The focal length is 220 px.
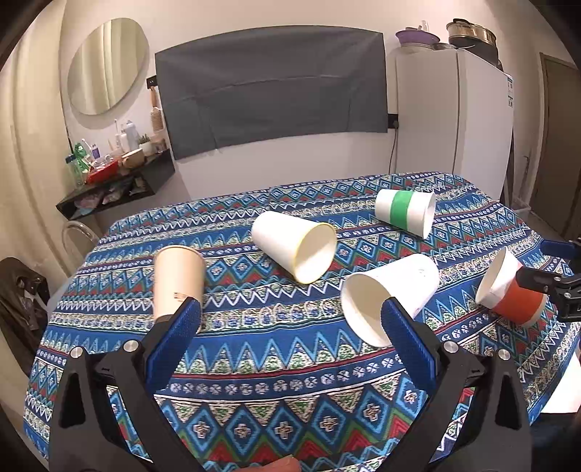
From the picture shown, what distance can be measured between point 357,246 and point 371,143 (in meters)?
1.02

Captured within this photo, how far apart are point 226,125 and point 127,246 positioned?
0.81 metres

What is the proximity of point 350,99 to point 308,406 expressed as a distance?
1210 millimetres

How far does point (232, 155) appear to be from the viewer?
105.1cm

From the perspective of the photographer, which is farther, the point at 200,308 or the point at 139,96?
the point at 139,96

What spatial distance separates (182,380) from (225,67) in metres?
1.14

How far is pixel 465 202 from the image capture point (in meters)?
0.39

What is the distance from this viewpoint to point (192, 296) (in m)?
0.21

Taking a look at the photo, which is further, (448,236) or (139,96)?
(139,96)

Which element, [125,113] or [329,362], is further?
[125,113]

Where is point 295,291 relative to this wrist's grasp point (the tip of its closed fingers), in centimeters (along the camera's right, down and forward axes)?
(0.7, 2.9, 12.6)

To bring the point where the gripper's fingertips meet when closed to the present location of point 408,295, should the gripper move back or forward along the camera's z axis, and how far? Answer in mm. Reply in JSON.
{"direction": "forward", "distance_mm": 26}

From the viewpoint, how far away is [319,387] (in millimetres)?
160

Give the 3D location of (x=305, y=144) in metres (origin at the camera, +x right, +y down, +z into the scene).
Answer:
(0.081, -0.468, 1.076)

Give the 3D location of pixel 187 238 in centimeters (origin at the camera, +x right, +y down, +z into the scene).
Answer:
(-18.2, 0.4, 37.1)

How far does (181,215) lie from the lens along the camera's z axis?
1.455 feet

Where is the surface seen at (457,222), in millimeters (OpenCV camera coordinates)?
(321, -27, 341)

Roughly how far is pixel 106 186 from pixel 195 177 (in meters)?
0.48

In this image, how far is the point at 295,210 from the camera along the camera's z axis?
414 mm

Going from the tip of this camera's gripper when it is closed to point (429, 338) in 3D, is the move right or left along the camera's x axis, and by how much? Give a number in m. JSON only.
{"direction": "right", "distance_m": 0.056}

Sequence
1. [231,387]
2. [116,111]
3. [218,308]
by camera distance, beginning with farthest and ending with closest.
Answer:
[116,111], [218,308], [231,387]

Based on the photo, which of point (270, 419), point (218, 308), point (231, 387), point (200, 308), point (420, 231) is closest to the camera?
point (200, 308)

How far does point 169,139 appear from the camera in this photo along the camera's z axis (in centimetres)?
94.6

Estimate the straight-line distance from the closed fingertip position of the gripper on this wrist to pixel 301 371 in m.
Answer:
0.10

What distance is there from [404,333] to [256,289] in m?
0.20

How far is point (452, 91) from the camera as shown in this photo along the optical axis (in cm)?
58.3

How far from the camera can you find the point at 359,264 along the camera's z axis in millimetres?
284
